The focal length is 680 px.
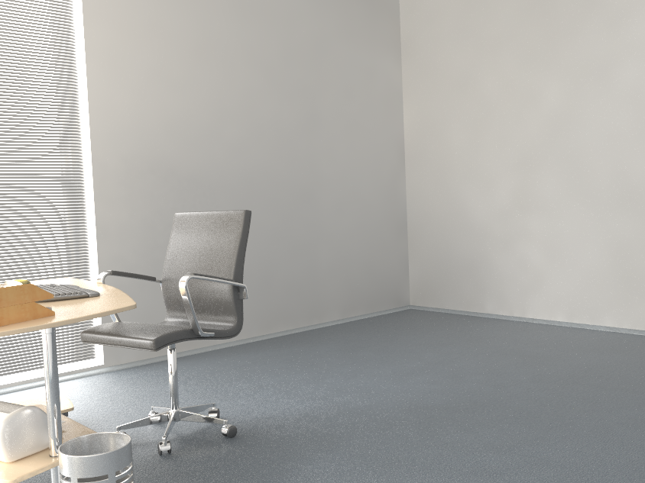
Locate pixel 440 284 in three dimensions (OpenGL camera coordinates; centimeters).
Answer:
(110, -41, -631)

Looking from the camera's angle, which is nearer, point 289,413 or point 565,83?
point 289,413

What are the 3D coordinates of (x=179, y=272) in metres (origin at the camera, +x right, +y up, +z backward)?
(-0.71, -0.16, -3.39)

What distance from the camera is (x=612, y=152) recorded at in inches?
197

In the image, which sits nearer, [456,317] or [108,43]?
[108,43]

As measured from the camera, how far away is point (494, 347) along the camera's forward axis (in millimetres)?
4726

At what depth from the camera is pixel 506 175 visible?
5698mm

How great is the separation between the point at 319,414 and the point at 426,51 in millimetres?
3981

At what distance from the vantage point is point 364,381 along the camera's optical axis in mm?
4010

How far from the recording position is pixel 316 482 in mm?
2589

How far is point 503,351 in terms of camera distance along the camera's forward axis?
15.1ft

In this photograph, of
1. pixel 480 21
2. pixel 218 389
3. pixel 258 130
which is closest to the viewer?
pixel 218 389

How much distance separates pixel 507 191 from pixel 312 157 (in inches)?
66.0

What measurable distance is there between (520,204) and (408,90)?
1.62 meters

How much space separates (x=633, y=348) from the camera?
4508mm

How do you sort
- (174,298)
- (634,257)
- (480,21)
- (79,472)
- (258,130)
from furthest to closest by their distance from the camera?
(480,21), (258,130), (634,257), (174,298), (79,472)

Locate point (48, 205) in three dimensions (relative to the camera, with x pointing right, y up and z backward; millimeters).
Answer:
(-1740, 228, -4355)

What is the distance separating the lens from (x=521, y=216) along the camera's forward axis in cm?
561

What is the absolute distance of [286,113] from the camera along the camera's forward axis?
18.2 ft

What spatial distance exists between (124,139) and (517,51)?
10.5 ft

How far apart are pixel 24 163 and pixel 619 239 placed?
13.7ft

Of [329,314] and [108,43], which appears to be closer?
[108,43]

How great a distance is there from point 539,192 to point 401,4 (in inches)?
91.3
